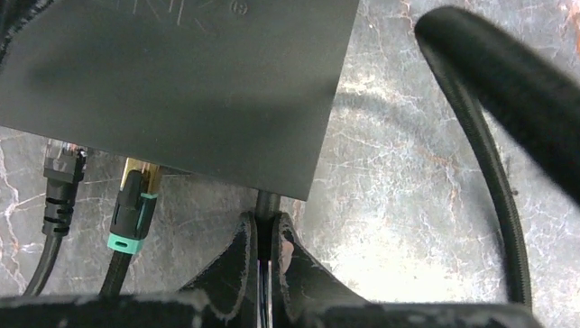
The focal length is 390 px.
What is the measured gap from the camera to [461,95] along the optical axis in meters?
0.148

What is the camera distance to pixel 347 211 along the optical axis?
0.153 m

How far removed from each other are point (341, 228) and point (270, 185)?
46 mm

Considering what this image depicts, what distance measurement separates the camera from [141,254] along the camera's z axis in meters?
0.152

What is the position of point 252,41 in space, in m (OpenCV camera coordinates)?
(-0.011, -0.036, 0.116)

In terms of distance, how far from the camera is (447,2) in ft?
0.483

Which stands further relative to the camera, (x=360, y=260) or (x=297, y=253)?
(x=360, y=260)

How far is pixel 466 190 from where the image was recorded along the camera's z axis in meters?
0.154

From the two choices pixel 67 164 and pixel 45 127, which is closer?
pixel 45 127

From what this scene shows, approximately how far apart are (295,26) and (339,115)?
0.142 ft

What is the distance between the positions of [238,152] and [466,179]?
0.091m

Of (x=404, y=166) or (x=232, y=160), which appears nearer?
(x=232, y=160)

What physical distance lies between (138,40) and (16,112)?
0.129 feet

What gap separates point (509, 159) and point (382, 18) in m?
0.072

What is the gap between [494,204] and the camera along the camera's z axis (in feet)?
0.504

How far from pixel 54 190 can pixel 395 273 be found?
5.20 inches

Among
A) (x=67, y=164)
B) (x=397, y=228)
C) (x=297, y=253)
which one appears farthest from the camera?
(x=397, y=228)

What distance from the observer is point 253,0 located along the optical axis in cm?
11.4

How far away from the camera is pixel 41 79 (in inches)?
4.13

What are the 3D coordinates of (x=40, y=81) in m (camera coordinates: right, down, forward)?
(-0.069, -0.023, 0.105)

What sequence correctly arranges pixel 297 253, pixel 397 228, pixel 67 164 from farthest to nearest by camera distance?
pixel 397 228
pixel 67 164
pixel 297 253

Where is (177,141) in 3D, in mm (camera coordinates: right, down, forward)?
(-34, -7, 115)

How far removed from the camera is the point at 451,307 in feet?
0.110
